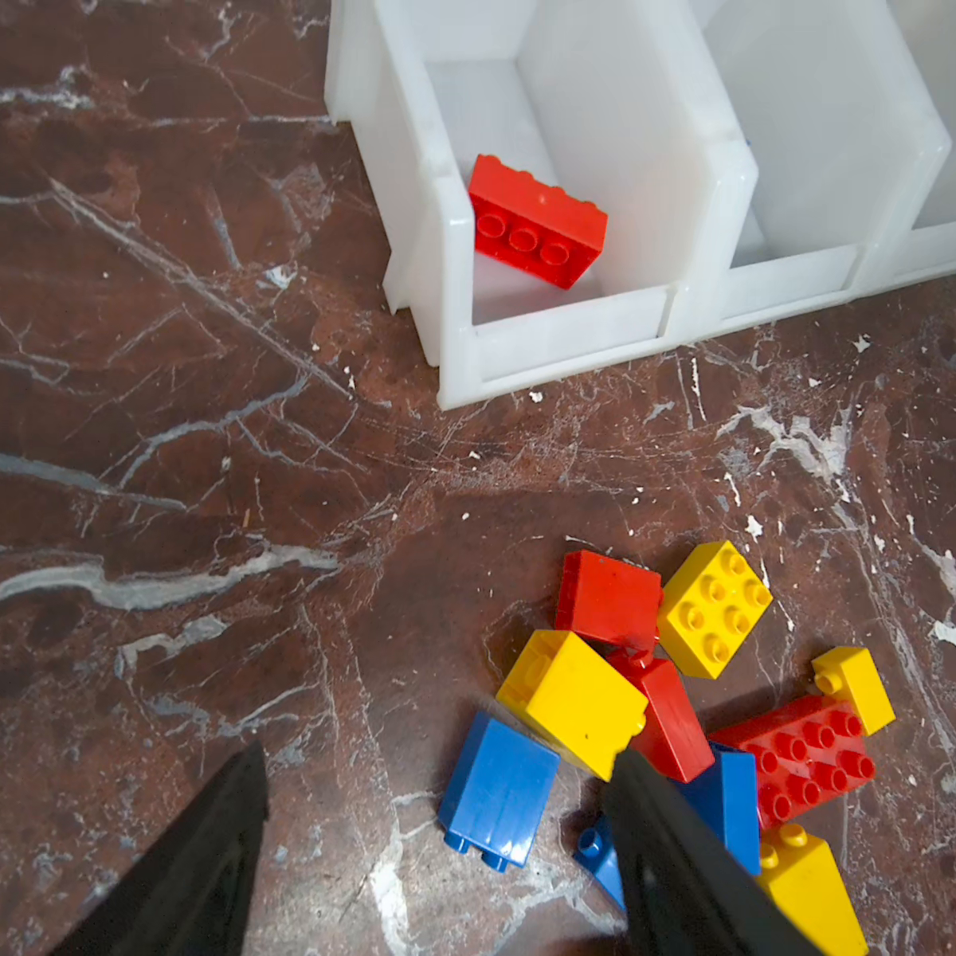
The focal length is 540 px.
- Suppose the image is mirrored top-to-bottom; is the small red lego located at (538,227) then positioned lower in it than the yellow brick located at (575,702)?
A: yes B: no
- A
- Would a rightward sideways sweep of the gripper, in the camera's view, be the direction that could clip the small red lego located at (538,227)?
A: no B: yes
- B
